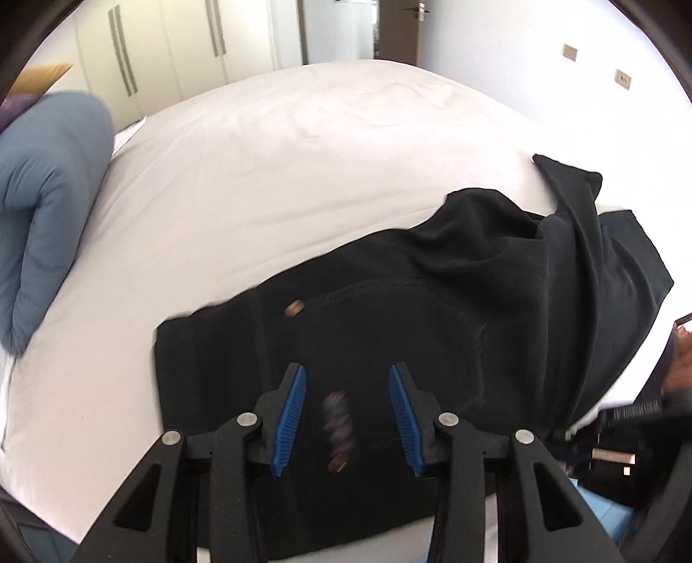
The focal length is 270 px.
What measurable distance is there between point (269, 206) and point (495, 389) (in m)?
0.315

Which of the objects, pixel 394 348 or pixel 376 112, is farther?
pixel 376 112

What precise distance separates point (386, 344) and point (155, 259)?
30.9 cm

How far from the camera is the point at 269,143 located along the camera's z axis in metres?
0.413

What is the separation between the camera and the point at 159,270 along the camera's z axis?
278 millimetres

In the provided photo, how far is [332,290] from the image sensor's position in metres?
0.209

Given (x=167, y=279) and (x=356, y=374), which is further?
(x=167, y=279)

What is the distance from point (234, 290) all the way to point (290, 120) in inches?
16.54

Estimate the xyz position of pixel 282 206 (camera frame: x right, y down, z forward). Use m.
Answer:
(-0.078, -0.117, 0.316)

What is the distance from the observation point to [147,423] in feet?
0.609

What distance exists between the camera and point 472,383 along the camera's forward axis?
0.531ft

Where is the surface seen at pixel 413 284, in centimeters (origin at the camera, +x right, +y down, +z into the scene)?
(5.4, -1.2, 20.6)

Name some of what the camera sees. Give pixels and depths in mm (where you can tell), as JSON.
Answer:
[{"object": "black pants", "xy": [389, 303], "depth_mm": 198}, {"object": "folded blue duvet", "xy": [48, 195]}, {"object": "white bed", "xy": [281, 152], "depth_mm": 391}, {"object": "copper rivet", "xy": [293, 309], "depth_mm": 203}]

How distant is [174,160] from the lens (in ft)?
1.382

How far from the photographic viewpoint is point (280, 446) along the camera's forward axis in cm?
7.0

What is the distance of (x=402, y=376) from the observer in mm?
103

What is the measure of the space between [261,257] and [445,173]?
0.909 feet

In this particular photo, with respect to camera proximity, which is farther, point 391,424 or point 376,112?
point 376,112
